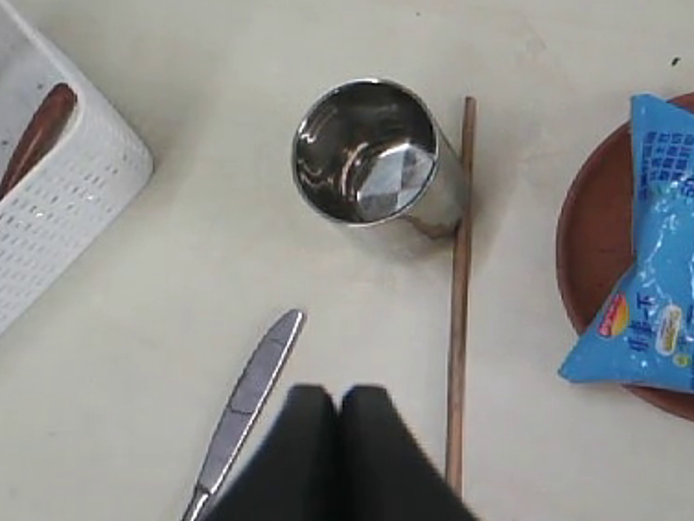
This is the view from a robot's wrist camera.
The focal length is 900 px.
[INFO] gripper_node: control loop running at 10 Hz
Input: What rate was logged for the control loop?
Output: 10 Hz
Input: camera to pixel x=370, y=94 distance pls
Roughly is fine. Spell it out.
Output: four hundred millimetres
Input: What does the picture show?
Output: A pale tabletop holds a shiny metal cup, a knife, a thin wooden stick, a white perforated basket with a brown object inside, and a blue snack packet on a brown plate, with dark gripper fingers at the bottom.
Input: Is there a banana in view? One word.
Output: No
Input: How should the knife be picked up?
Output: Grip it by the handle and keep clear of the blade edge.
